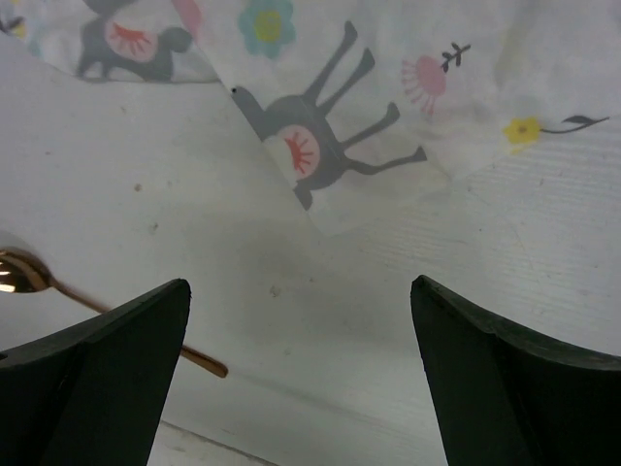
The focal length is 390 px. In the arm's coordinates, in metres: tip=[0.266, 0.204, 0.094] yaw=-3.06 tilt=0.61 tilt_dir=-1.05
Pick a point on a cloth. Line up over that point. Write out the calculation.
Cloth: pixel (375, 102)
Spot straight below the gripper: (339, 230)
Gap right in the picture ≈ 0.019 m
Gap up in the picture ≈ 0.068 m
Picture right, in the arm's axes = (cos(yaw), sin(yaw)) = (cos(-3.06), sin(-3.06)) = (-0.997, -0.082)
Picture up, in the arm's axes = (-sin(yaw), cos(yaw)) = (0.082, -0.997)
Move = gap right × picture right + gap up × picture up = 0.019 × (-0.997, -0.082) + 0.068 × (0.082, -0.997) = (-0.013, -0.069) m
Target = tip + move = (0.266, 0.204) + (-0.013, -0.069) = (0.253, 0.135) m
Length of the move = √((-0.013)² + (-0.069)²) = 0.070 m
Lined up to begin with (within 0.02 m)? 0.070 ≥ 0.02, so no
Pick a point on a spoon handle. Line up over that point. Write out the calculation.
Spoon handle: pixel (195, 356)
Spot straight below the gripper: (339, 230)
Gap right in the picture ≈ -0.108 m
Gap up in the picture ≈ -0.108 m
Picture right, in the arm's axes = (cos(yaw), sin(yaw)) = (cos(-3.06), sin(-3.06)) = (-0.997, -0.082)
Picture up, in the arm's axes = (-sin(yaw), cos(yaw)) = (0.082, -0.997)
Move = gap right × picture right + gap up × picture up = -0.108 × (-0.997, -0.082) + (-0.108) × (0.082, -0.997) = (0.099, 0.117) m
Target = tip + move = (0.266, 0.204) + (0.099, 0.117) = (0.365, 0.321) m
Length of the move = √(0.099² + 0.117²) = 0.153 m
Lined up to begin with (within 0.02 m)? 0.153 ≥ 0.02, so no
